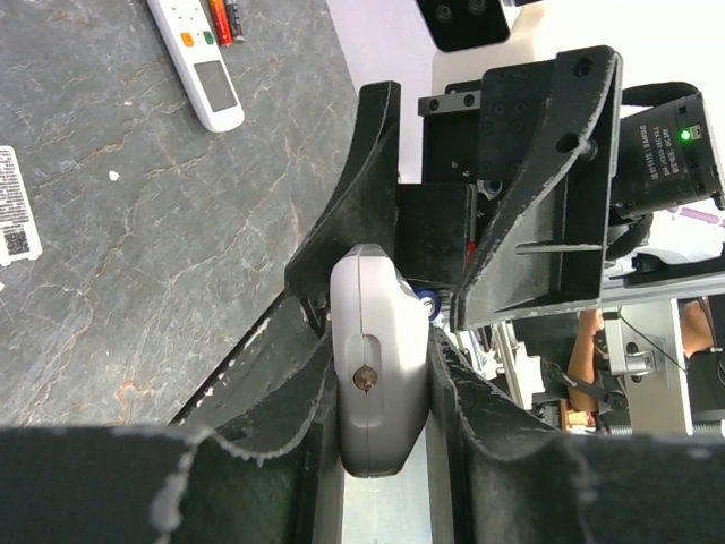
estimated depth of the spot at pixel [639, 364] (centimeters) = 93.7
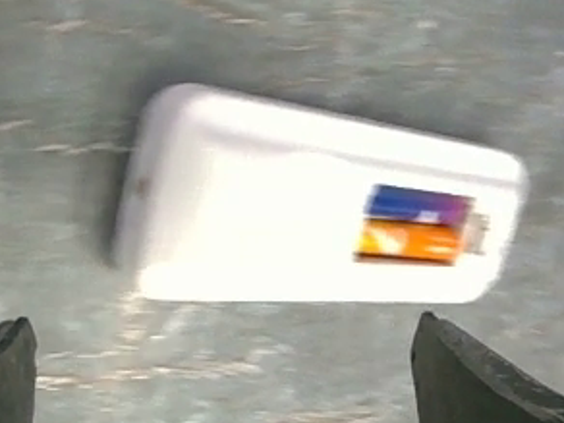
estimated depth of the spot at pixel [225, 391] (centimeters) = 23.3
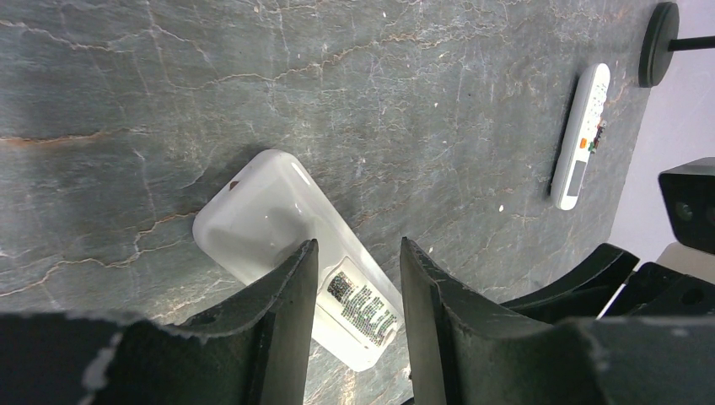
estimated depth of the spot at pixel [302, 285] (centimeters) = 10.9
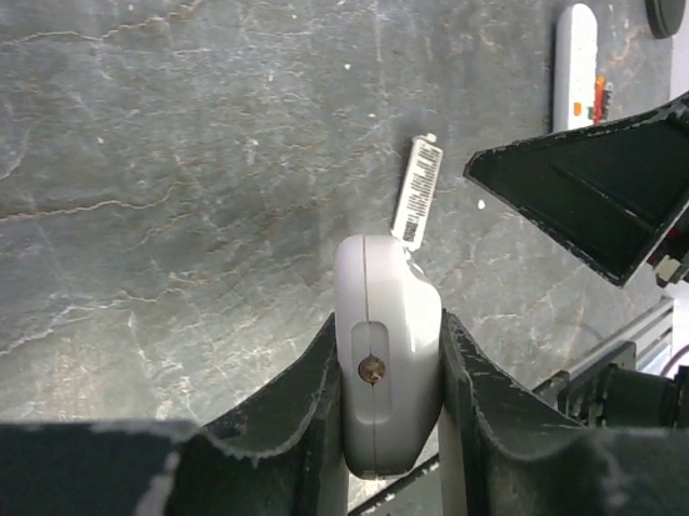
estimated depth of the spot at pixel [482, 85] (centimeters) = 32.9
